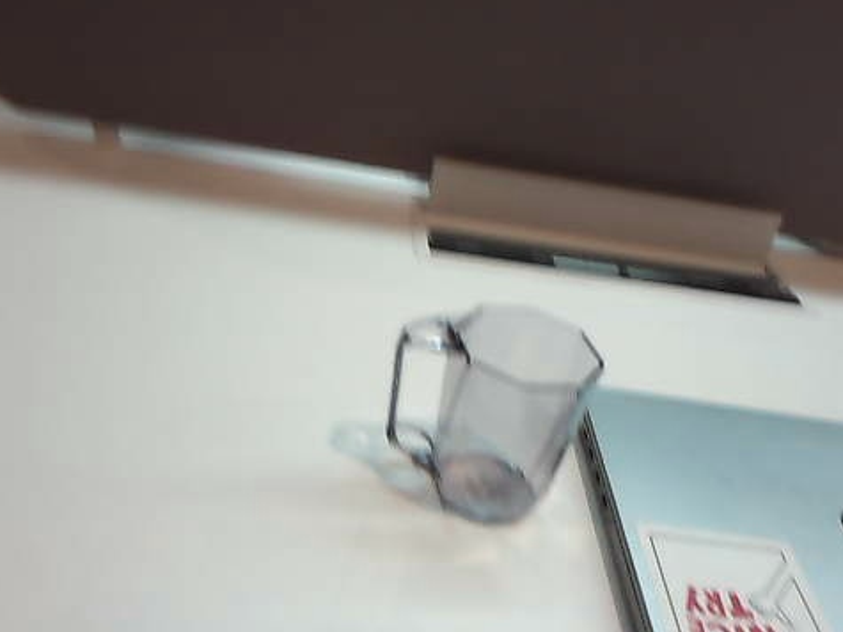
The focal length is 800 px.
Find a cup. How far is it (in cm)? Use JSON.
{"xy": [529, 425], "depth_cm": 40.3}
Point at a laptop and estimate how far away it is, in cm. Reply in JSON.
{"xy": [803, 563], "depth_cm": 44.6}
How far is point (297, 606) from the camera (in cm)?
37.9
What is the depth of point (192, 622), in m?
0.361
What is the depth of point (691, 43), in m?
0.758
